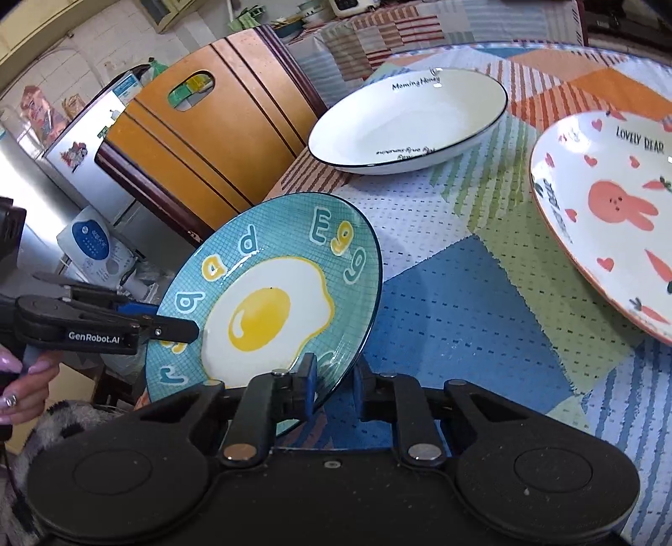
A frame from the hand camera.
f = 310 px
So which is further, the egg plate @ (269, 303) or the surface at (172, 46)? Answer: surface at (172, 46)
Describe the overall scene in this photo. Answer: A black gripper is in the foreground at a table covered with a colorful patchwork-patterned cloth, where several decorated dishes can be seen. A wooden chair stands by the table, and a second black gripper held by a hand reaches in from the left. The background looks like a home kitchen, with a tiled wall and various household items.
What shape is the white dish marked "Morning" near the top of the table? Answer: It is oval.
The surface at (455, 100) is how far from the camera (millimetres)? Roughly is fine. Answer: 266
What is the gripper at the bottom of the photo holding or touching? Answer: A teal plate with a fried egg design
So how far away from us is the surface at (152, 252) in this picture (millimetres)? Roughly is fine. Answer: 1117
Determine whether the surface at (292, 270) is positioned farther from the camera than the surface at (370, 49). Answer yes or no. Answer: no
